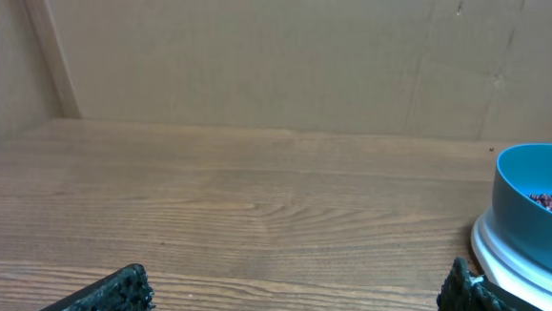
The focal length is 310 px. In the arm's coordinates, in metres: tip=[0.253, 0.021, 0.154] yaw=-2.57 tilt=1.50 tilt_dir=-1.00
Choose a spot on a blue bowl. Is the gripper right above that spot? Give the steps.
Blue bowl: pixel (541, 167)
Where the gripper would land: below the image
Gap right in the image ~ 0.273 m
Gap up in the image ~ 0.238 m
Image right, in the arm's axes = (cos(yaw), sin(yaw)) = (cos(-2.57), sin(-2.57)) = (-0.841, -0.541)
Image up, in the arm's axes = (-sin(yaw), cos(yaw)) = (0.541, -0.841)
Move = gap right * image right + gap up * image up = 0.273 * (-0.841, -0.541) + 0.238 * (0.541, -0.841) = (-0.101, -0.348) m
Goal = tip + move = (0.253, 0.021) + (-0.101, -0.348) = (0.152, -0.327) m
Distance to move = sqrt((-0.101)**2 + (-0.348)**2) = 0.362 m
Lined up (within 0.02 m)? 0.362 >= 0.02, so no
